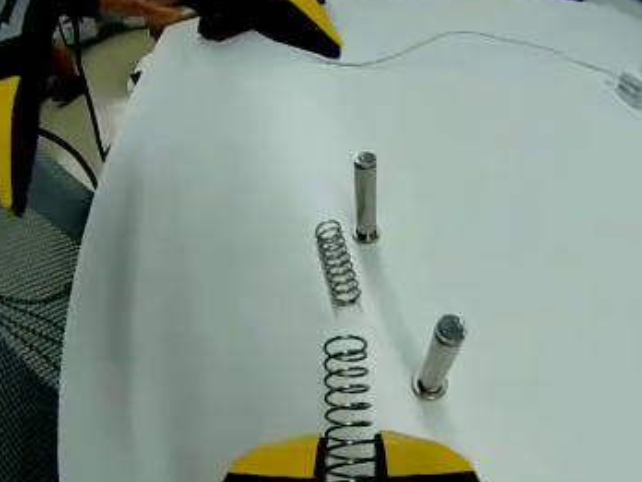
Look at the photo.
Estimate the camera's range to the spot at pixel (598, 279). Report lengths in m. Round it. 0.20 m
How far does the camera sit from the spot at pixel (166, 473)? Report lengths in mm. 151 mm
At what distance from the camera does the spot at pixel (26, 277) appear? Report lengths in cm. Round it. 23 cm
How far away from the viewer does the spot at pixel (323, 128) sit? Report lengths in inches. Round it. 13 in
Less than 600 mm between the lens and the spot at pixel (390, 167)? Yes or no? Yes
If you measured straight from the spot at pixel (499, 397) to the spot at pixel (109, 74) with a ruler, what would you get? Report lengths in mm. 3526 mm
